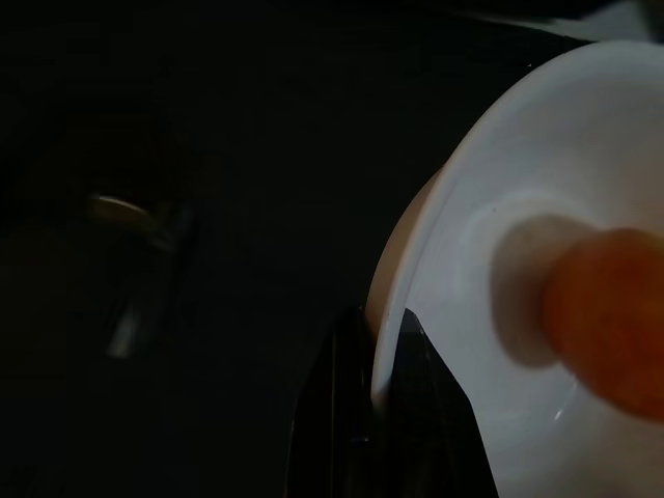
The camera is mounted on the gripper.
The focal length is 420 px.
Which object has the greater depth, the fruit at pixel (608, 317) or the spot at (368, 368)? Answer: the fruit at pixel (608, 317)
How far back from the lens is the bowl at pixel (488, 250), in cm? No need to be exact. Spell it out. Answer: thirteen centimetres
does the spot at (485, 309) sit further than 24 centimetres away from the lens
Return a boolean. Answer: false
Report the depth value at the spot at (478, 350). [cm] No need to be exact. Spell it out. Answer: fourteen centimetres
Judging from the image, how far is the spot at (478, 350) from the fruit at pixel (608, 317), in cm? No need to be exact. Spell it out. Answer: four centimetres
How far into the scene is the spot at (579, 122), counting from the camera, in cm? No need to be exact. Spell it out. Answer: eleven centimetres
Is the spot at (633, 465) located more distant from the camera compared to the spot at (392, 334)? Return a boolean. Answer: true
Please report the distance between the lens and the spot at (583, 60). [cm] No need to be exact. Spell it out. Answer: eight centimetres
